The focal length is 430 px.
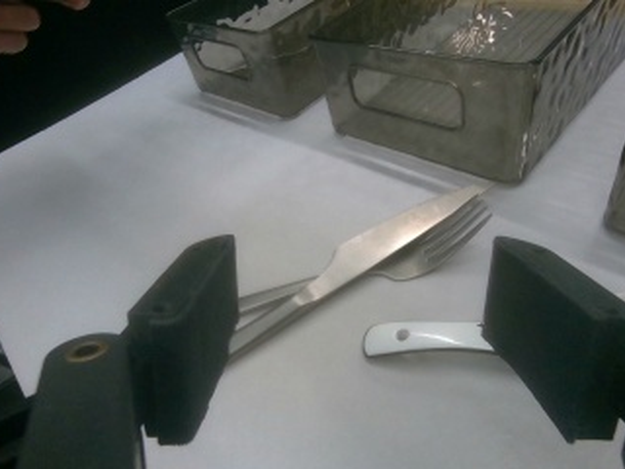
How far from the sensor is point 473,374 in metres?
0.179

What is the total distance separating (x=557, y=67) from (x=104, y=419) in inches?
9.79

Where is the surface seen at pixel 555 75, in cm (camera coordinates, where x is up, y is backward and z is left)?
(8.4, -21.9, -12.8)

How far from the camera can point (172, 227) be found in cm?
30.3

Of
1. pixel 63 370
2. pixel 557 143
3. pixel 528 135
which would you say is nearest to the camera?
pixel 63 370

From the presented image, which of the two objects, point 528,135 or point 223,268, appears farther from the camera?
point 528,135

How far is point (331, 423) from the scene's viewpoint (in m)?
0.180

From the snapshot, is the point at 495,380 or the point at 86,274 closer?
the point at 495,380

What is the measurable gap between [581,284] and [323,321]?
152mm

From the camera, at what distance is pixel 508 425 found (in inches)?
6.38

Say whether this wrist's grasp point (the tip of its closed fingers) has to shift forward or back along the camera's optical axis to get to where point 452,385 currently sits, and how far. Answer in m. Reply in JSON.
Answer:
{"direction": "forward", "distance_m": 0.066}

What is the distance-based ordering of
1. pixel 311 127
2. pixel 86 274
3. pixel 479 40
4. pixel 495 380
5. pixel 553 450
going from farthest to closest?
pixel 479 40, pixel 311 127, pixel 86 274, pixel 495 380, pixel 553 450

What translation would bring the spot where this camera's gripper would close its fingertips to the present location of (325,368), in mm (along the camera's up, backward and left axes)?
(-56, -86, 6)

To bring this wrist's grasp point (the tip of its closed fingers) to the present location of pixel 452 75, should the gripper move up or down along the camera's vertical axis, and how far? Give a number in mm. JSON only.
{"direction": "up", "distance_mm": 91}

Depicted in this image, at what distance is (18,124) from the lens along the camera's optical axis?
39.03 inches

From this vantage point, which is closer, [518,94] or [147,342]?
[147,342]

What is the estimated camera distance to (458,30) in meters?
0.404

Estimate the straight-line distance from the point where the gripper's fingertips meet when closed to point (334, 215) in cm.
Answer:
15.9

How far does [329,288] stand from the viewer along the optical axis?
226mm

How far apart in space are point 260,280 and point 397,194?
101 mm

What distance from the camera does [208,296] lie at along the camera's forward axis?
0.261ft

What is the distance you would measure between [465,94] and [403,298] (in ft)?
0.372

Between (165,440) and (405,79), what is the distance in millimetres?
233

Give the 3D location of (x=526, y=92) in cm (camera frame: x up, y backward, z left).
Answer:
(7.0, -20.6, -10.6)

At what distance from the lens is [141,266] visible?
0.926 ft

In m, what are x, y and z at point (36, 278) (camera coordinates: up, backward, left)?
(-0.031, -0.302, 0.194)

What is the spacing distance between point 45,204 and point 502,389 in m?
0.377
